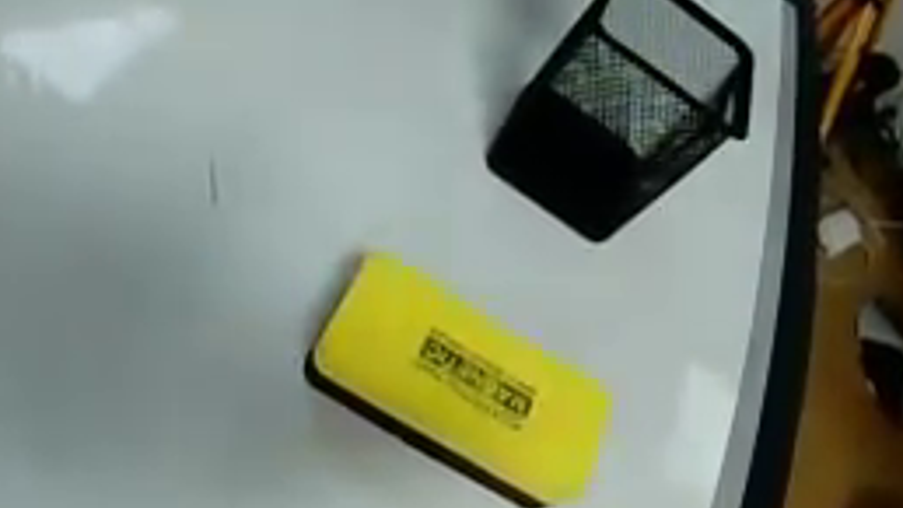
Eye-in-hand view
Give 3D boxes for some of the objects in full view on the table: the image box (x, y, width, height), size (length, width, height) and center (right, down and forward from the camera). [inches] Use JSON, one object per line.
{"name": "yellow whiteboard eraser", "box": [304, 256, 305, 252], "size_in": [4.5, 2.2, 0.7], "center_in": [0.2, 2.0, 10.7]}

